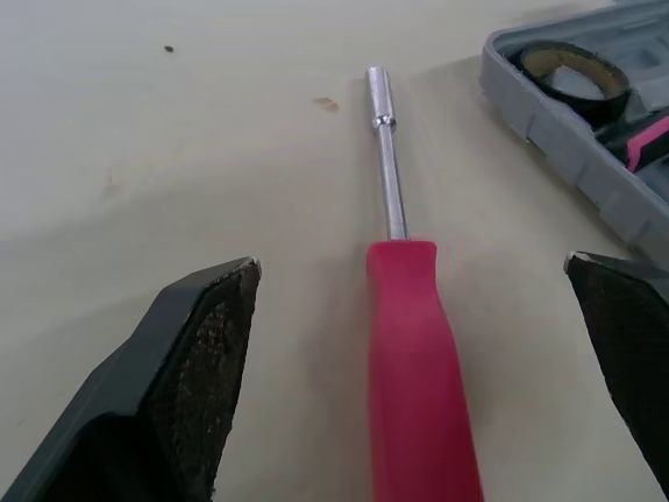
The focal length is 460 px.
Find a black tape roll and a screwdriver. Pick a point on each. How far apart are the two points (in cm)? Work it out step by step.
Black tape roll: at (543, 56), depth ≈ 17.5 cm
Screwdriver: at (420, 421), depth ≈ 9.0 cm
Difference across the image ≈ 11.7 cm
Depth difference = 17.5 - 9.0 = 8.5 cm
Distance = √(difference across the image² + depth difference²) = √(11.7² + 8.5²) = 14.5 cm
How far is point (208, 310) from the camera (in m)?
0.073
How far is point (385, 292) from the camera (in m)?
0.112
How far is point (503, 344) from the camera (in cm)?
11.8
